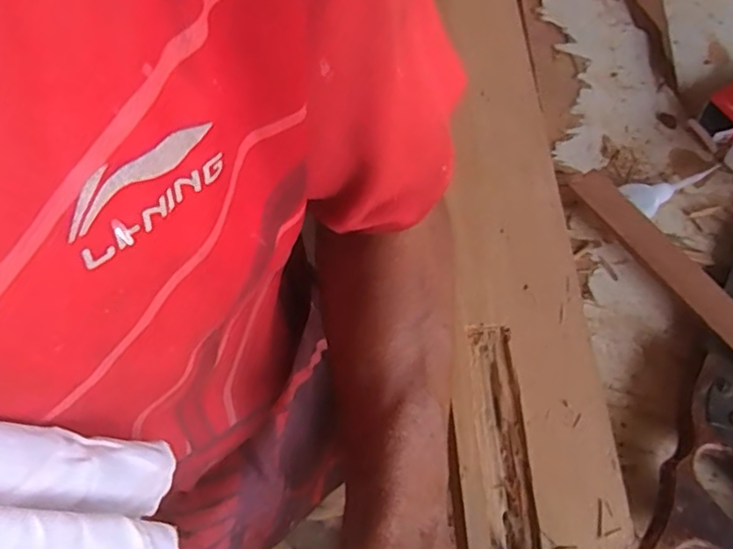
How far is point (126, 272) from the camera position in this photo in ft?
0.591

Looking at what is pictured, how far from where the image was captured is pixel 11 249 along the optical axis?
14.9 centimetres

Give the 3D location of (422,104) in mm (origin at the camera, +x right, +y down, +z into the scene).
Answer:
(27, -81, 276)

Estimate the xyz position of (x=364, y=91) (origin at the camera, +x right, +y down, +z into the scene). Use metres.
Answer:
(0.000, -0.073, 0.232)

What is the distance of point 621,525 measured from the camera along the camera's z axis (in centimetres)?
34.2

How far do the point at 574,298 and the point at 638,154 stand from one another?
0.610 feet

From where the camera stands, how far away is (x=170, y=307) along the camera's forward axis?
211mm

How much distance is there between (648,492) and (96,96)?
400 millimetres

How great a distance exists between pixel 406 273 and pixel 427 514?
12.0 centimetres

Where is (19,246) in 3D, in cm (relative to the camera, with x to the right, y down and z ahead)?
(-8.5, -0.7, 15.0)

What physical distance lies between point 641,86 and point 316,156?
0.426 meters

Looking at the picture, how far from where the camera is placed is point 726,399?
379mm

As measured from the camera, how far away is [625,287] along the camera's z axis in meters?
0.448

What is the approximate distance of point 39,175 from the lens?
14.4 cm

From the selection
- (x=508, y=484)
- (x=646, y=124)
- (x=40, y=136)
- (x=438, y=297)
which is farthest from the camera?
(x=646, y=124)

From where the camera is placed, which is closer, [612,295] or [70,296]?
[70,296]

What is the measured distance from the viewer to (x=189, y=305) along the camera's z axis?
0.222 m

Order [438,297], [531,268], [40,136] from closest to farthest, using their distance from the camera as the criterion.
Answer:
1. [40,136]
2. [438,297]
3. [531,268]

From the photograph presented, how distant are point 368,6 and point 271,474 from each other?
12.07 inches

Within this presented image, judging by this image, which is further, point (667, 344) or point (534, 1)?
point (534, 1)

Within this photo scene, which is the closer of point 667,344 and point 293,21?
point 293,21

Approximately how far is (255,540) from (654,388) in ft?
1.045

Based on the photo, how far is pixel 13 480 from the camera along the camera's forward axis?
174 millimetres
